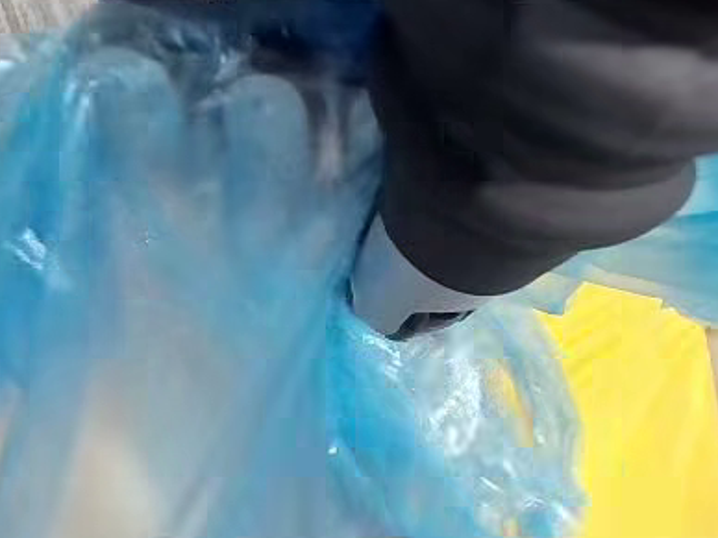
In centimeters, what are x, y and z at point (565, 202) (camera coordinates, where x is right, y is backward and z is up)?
(2.5, -6.6, 0.8)

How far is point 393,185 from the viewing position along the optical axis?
0.259 feet

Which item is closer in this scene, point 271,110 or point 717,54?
point 717,54

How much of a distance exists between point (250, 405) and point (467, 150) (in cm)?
8.0

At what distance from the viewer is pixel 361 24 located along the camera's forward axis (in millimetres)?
93

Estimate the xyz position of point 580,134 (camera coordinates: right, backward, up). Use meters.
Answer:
(0.022, -0.053, 0.013)

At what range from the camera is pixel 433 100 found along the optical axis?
0.063 meters

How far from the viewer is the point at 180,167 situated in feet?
0.366

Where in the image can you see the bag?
(124, 378)

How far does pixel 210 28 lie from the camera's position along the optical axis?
10.2 cm

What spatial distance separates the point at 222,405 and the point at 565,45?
0.331ft

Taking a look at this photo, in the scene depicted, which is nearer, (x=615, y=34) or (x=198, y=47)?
(x=615, y=34)

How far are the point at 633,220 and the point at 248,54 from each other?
0.073 meters

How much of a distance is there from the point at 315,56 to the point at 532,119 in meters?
0.057

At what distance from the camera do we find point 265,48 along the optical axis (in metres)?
0.101

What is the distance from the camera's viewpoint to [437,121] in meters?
0.064

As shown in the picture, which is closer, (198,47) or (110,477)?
(198,47)

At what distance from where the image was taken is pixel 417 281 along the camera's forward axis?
9.0cm
